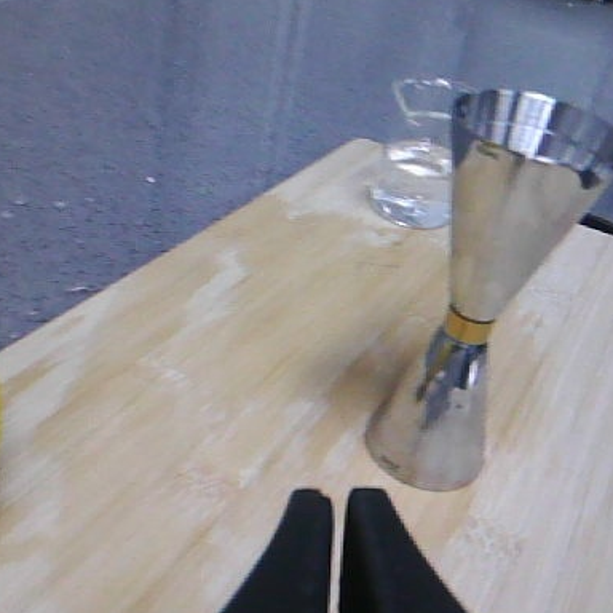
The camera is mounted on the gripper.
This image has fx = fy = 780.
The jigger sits twelve centimetres from the gripper's fingertips.
